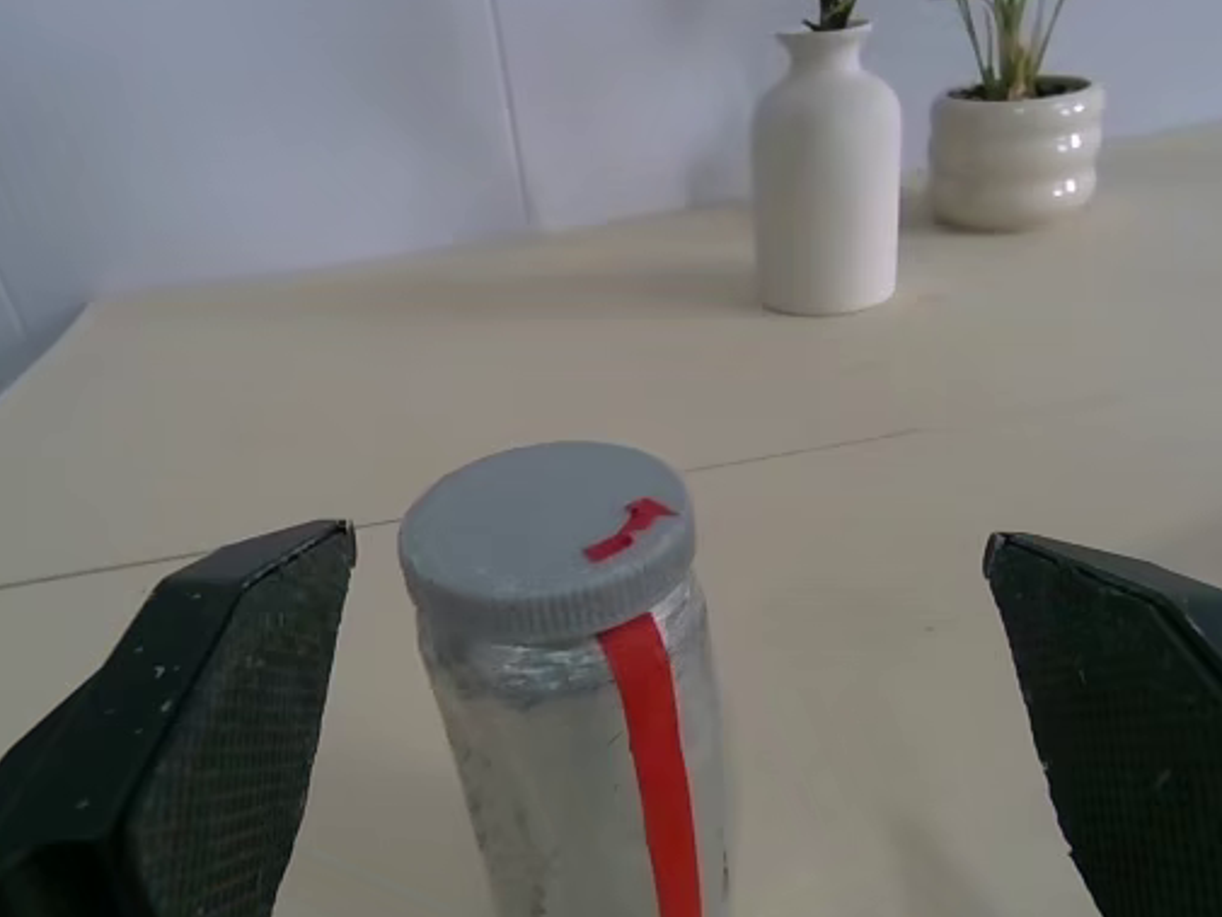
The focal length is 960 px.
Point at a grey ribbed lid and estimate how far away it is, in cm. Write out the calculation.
Location: (497, 538)
Edges: (403, 561), (693, 524)
Size in the image = √((693 - 403)² + (561 - 524)²) = 292 px
Physical size ≈ 4.4 cm
Distance from the camera = focal length × physical size / size in the image = 960 × 4.4 / 292 = 14.5 cm
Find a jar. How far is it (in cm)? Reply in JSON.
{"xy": [545, 557], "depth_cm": 14.0}
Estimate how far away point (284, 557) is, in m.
0.083
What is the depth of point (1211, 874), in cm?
6.7
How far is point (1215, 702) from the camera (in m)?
0.066
